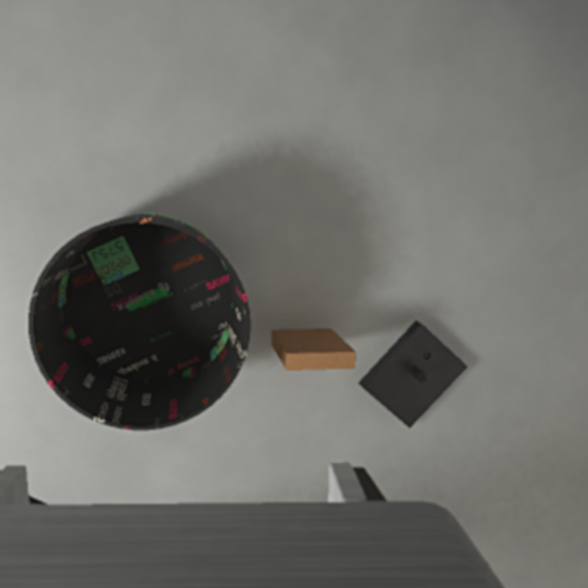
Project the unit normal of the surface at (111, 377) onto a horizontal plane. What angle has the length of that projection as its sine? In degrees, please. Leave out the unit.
87
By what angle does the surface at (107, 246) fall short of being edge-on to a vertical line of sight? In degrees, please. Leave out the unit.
90
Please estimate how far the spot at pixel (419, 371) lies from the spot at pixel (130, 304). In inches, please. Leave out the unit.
12.6
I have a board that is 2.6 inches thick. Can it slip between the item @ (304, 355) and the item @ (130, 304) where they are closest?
no
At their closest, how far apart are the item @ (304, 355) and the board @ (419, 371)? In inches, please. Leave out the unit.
2.3
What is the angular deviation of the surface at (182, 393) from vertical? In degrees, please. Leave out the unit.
1
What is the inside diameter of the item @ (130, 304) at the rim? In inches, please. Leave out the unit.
7.0
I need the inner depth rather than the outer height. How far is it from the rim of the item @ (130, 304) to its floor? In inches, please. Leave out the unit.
4.7
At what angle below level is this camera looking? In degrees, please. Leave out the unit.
74
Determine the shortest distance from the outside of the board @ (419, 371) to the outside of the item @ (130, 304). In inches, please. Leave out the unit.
6.5
